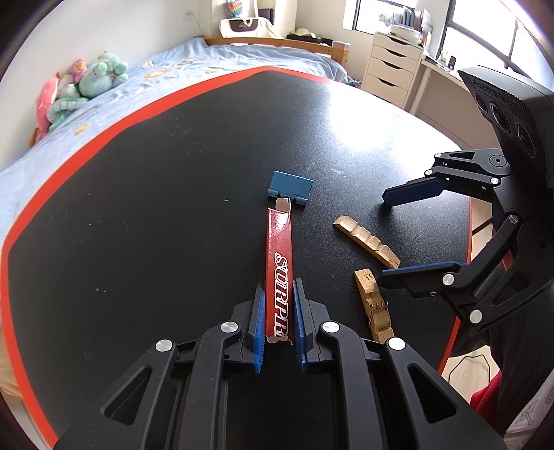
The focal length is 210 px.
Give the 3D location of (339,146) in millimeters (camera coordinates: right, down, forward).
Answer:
(67, -98, 216)

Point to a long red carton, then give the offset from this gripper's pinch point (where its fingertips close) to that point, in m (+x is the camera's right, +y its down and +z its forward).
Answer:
(279, 263), offset (0.000, -0.019, -0.015)

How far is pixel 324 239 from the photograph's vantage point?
0.493 feet

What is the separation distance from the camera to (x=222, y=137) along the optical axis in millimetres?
213

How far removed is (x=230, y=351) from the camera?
0.07 m

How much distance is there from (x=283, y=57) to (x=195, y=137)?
0.85 metres

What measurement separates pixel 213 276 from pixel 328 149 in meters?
0.17

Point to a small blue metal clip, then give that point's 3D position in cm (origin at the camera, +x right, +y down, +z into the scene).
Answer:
[290,187], at (0.8, -3.7, 16.3)

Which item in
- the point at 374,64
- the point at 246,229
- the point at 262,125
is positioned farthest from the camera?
the point at 374,64

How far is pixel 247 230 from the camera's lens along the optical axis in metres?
0.15

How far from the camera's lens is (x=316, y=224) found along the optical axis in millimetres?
157

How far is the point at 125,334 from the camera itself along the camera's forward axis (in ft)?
0.34

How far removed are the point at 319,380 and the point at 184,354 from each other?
0.08 m

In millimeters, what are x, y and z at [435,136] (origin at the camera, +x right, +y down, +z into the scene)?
(278, -176, 276)

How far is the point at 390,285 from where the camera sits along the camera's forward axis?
11.9cm

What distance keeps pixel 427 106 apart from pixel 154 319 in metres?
2.21

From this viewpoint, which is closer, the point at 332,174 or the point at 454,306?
the point at 454,306

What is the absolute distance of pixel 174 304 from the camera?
0.12 metres

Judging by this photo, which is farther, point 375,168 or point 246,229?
point 375,168
